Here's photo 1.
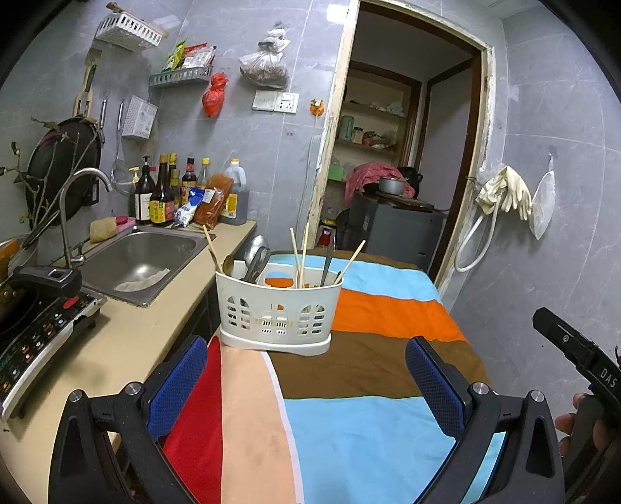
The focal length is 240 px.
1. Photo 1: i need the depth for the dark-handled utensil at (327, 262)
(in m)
0.37 m.
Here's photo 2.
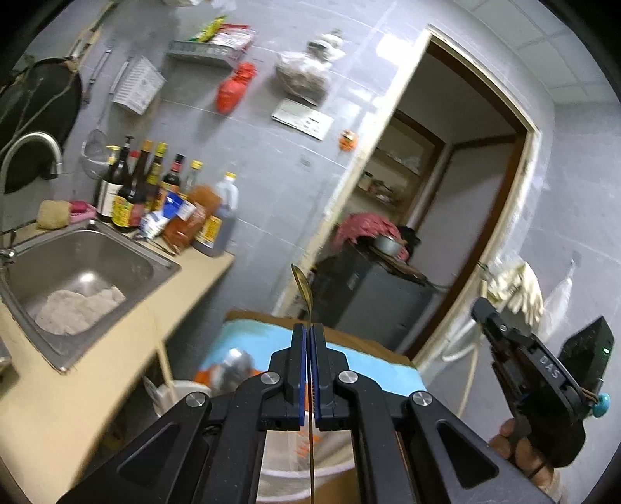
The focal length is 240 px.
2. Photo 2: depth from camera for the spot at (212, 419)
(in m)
0.06 m.
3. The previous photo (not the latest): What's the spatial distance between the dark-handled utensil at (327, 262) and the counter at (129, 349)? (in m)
0.35 m.
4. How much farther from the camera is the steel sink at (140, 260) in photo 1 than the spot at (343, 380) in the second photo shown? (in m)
0.63 m.
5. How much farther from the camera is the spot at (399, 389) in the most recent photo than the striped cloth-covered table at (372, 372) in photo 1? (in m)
0.14 m.
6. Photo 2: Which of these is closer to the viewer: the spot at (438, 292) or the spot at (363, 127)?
The spot at (363, 127).
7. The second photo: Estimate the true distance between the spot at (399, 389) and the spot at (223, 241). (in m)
0.64 m.
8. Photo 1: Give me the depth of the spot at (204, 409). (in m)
0.24 m.
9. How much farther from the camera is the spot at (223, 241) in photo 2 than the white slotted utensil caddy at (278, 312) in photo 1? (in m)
0.37 m.
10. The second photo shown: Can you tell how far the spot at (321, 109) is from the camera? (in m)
0.63 m.
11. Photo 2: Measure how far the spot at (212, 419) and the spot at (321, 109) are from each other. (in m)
0.80 m.
